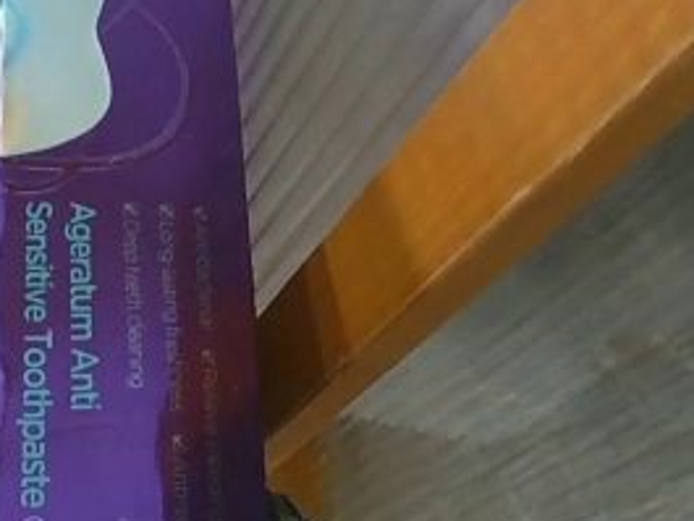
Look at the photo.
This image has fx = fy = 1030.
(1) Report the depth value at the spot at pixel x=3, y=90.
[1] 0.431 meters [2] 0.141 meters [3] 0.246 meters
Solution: [2] 0.141 meters
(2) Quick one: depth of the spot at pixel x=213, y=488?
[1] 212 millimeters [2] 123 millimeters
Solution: [2] 123 millimeters
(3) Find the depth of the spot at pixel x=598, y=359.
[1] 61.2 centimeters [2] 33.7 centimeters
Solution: [2] 33.7 centimeters
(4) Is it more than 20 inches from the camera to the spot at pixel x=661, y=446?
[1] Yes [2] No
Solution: [2] No
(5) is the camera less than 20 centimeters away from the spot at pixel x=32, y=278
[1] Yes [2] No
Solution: [1] Yes
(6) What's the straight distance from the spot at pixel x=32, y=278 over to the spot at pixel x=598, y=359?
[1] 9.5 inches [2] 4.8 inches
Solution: [1] 9.5 inches
